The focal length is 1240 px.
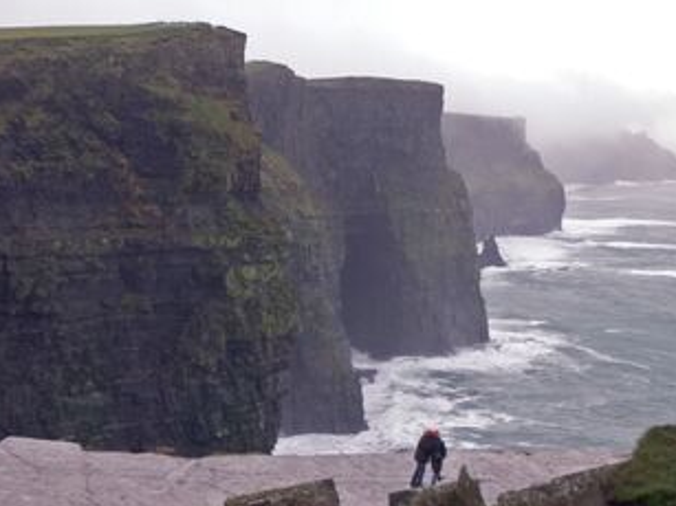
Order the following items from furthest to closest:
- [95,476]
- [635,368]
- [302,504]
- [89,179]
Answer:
[635,368]
[89,179]
[95,476]
[302,504]

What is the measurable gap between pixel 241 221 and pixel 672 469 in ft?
117

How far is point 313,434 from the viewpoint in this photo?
6200cm

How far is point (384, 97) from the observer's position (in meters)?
78.8

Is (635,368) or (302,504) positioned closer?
(302,504)

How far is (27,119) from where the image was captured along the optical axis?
47145 millimetres

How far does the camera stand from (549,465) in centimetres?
2452

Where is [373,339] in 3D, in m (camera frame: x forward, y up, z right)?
(80.24, -5.61, 2.24)

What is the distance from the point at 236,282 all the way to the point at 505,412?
69.7 feet

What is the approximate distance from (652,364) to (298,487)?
209 feet

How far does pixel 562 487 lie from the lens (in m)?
15.0

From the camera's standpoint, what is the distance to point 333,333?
211 feet

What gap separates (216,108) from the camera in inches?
2005

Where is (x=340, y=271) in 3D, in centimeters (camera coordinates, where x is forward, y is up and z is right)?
(7713, -116, 11)

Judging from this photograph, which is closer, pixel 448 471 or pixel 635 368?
pixel 448 471

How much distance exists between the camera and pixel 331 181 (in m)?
78.2

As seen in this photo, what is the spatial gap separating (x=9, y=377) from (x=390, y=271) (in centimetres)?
3579

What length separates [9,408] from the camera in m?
46.4

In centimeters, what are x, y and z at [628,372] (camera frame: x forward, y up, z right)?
(7300, -693, 1658)

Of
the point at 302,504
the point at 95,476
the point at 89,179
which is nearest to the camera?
the point at 302,504

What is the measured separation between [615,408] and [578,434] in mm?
6128

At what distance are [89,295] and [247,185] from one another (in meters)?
8.18
